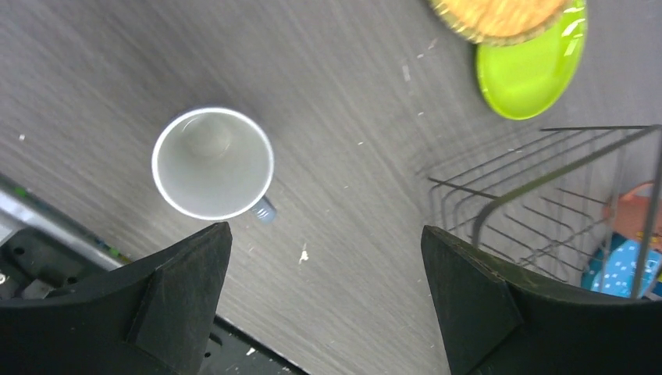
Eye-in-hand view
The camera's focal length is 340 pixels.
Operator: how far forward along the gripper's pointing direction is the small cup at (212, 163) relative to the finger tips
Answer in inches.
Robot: ~4.3 inches
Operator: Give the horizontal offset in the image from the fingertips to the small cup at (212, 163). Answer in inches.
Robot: 3.6 inches left
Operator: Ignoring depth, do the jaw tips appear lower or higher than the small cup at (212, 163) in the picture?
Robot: lower
